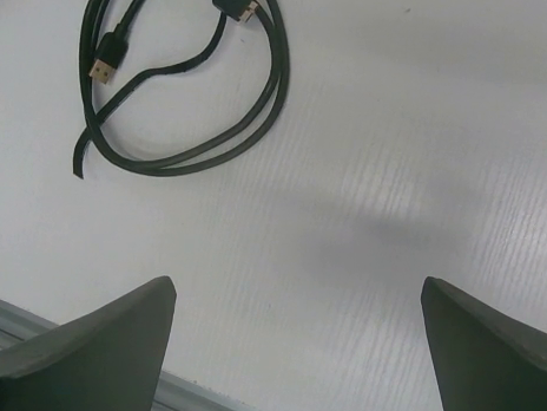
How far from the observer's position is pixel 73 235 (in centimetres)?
33.8

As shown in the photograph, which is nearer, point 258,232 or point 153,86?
point 258,232

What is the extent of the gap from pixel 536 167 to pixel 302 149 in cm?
13.0

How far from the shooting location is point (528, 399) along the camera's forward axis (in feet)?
0.25

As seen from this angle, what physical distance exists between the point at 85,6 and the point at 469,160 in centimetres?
27.2

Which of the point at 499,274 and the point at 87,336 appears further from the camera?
the point at 499,274

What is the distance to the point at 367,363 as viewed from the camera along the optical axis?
0.27m

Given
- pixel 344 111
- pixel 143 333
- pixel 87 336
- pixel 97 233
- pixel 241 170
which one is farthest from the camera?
pixel 97 233

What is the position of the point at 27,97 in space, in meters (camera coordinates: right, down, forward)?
(-0.178, -0.078, 0.348)

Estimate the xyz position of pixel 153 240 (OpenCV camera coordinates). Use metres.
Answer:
(-0.081, 0.024, 0.316)

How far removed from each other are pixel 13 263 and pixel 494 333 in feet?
1.18

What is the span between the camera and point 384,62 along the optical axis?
264mm

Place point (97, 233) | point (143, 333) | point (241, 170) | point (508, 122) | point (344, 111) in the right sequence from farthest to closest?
point (97, 233), point (241, 170), point (344, 111), point (508, 122), point (143, 333)

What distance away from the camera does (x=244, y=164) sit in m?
0.29

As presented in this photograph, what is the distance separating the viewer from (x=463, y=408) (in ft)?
0.35

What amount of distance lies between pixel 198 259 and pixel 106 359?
206 millimetres

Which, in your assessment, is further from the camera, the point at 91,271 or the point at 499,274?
the point at 91,271

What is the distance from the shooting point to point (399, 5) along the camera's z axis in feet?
0.86

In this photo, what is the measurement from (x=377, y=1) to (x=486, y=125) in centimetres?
9.3

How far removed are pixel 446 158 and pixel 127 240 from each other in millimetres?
215

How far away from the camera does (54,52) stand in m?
0.34

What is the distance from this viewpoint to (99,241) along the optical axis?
1.085 feet

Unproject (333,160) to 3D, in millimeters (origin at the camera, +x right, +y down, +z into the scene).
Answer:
(36, -27, 274)
